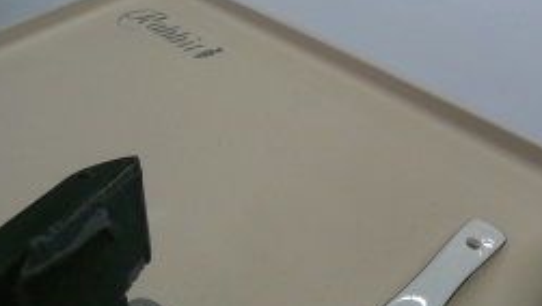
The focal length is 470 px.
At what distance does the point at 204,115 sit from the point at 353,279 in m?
0.135

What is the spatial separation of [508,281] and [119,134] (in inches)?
8.40

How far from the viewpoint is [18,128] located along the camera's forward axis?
29.0 centimetres

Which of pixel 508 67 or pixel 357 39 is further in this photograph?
pixel 357 39

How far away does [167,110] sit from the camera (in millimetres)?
287

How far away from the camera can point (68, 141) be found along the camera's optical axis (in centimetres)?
27.7

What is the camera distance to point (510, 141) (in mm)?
227

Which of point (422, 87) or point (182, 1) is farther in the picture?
point (182, 1)

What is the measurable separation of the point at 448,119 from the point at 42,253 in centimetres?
22.5

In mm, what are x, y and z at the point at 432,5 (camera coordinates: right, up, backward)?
(126, 116, -351)

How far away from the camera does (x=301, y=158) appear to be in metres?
0.246

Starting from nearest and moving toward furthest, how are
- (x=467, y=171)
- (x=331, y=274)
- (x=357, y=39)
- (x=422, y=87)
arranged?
(x=331, y=274) → (x=467, y=171) → (x=422, y=87) → (x=357, y=39)

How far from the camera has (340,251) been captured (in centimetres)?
20.3

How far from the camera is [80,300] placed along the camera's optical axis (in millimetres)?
72

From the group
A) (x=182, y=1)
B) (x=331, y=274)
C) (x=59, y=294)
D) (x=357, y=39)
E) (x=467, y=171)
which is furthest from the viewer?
(x=182, y=1)

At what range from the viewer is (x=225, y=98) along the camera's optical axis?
290 mm

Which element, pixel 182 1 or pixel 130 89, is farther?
pixel 182 1

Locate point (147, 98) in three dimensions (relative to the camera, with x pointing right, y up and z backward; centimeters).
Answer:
(-7.4, 3.4, -29.8)

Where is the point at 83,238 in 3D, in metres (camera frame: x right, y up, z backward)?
(-0.027, -0.013, -0.073)

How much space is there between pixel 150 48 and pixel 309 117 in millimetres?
138

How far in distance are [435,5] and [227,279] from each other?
26.8cm

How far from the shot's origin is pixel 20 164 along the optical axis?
26.8 cm
